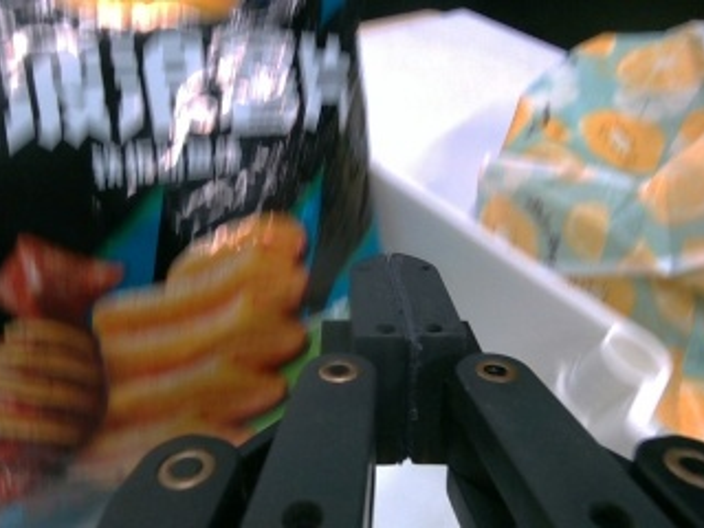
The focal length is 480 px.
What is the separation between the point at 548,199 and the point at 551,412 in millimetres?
180

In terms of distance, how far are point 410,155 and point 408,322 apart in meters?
0.285

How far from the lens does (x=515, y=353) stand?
0.171m

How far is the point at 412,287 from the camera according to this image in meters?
0.100

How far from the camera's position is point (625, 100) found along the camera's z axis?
28.0 centimetres

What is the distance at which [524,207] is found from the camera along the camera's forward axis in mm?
230

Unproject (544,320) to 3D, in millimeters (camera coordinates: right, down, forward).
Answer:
(63, 19, 158)

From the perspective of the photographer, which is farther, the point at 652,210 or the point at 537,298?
the point at 652,210

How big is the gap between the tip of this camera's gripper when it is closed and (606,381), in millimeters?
75

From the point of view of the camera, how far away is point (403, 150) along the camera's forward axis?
14.00 inches

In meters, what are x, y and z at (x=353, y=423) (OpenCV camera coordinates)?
(0.000, 0.020, 0.061)

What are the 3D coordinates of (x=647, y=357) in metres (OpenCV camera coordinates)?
(0.087, 0.027, 0.140)

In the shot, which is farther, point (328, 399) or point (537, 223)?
point (537, 223)

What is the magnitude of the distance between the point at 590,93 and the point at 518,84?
0.700ft

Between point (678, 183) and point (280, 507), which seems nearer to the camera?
point (280, 507)

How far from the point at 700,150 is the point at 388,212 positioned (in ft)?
0.494

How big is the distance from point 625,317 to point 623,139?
0.101 m

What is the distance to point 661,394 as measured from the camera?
13.1 cm

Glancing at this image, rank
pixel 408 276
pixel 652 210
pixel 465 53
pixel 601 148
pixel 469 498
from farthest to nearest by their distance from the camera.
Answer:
pixel 465 53 > pixel 601 148 > pixel 652 210 > pixel 408 276 > pixel 469 498

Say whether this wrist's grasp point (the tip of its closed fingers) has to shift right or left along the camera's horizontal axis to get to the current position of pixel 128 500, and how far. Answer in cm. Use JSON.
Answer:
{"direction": "left", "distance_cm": 3.2}

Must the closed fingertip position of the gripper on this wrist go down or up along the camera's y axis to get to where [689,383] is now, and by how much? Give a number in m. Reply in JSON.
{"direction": "down", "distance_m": 0.047}

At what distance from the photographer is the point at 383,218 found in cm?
18.9

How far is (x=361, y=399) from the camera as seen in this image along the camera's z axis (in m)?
0.066

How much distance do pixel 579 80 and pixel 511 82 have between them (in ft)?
0.682

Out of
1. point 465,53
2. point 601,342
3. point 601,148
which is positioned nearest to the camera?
point 601,342

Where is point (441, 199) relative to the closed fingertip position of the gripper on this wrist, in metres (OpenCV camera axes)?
(0.052, -0.051, 0.209)

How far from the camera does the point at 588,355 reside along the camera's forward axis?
0.145 metres
